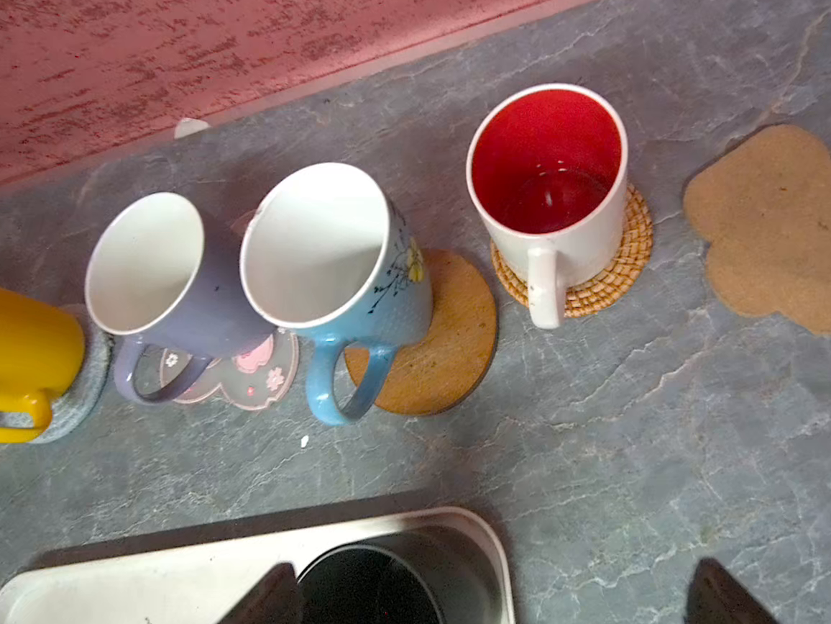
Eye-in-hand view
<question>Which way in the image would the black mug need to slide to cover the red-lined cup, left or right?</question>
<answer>right</answer>
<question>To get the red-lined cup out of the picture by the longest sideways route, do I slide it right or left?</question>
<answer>left</answer>
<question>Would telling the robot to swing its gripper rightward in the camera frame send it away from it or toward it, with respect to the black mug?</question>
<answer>away from it</answer>
